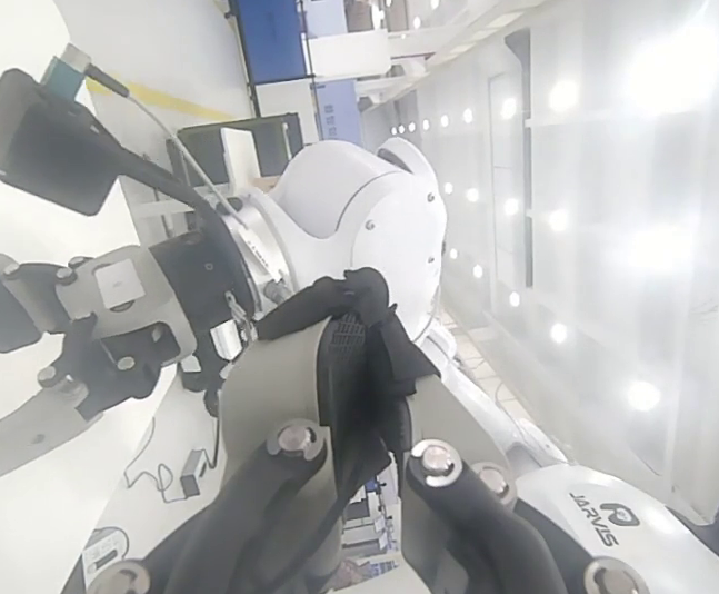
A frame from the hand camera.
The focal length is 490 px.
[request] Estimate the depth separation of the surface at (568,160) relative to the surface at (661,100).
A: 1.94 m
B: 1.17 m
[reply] B
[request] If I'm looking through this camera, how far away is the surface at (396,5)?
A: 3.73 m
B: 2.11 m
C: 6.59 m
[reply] C
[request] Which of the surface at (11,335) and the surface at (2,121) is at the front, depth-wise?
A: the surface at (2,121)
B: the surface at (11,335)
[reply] A
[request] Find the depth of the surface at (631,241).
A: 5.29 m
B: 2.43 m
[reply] A
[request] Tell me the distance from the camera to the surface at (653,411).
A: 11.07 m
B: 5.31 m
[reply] B
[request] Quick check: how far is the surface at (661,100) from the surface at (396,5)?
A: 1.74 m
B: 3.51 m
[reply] B
